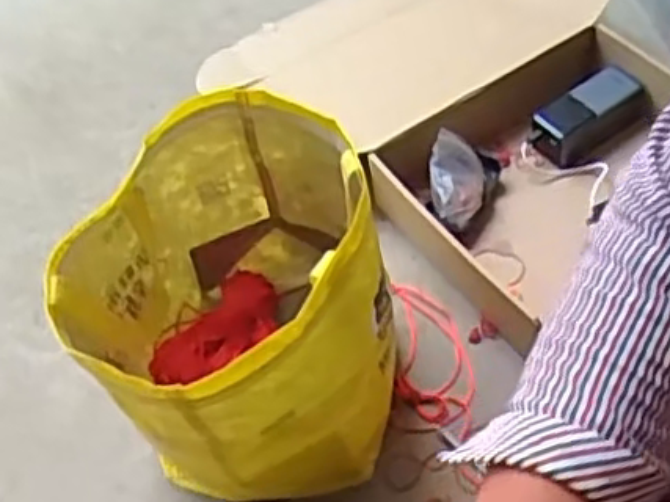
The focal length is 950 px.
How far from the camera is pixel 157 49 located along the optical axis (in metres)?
1.180

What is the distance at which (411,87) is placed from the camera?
3.974 ft

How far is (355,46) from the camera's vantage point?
44.50 inches

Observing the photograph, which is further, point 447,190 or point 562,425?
point 447,190

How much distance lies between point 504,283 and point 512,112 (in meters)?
0.206

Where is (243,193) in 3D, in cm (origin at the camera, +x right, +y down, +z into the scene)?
(-8.0, -5.2, 87.0)

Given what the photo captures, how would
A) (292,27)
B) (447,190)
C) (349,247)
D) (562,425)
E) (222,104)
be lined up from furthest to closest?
(292,27) > (447,190) > (222,104) > (349,247) > (562,425)

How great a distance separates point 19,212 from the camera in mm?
1059

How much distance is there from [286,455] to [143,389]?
0.160 metres

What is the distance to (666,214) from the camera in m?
0.378

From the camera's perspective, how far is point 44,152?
3.601ft

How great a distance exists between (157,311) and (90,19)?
0.500 meters

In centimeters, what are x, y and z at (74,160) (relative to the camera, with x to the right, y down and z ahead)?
(-28.4, -10.1, 108.7)

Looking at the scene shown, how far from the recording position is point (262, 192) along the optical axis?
87.6 centimetres

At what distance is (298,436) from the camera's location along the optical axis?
29.93 inches

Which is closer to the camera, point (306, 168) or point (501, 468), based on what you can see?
point (501, 468)

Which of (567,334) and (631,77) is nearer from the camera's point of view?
(567,334)

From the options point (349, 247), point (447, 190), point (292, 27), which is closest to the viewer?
point (349, 247)

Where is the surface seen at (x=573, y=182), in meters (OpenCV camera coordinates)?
(0.250, -0.071, 0.979)

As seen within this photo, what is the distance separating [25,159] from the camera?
1.097 metres

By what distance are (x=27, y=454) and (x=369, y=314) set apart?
36.8 cm

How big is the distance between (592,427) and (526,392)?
33 mm

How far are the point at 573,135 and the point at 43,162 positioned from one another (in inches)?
22.86
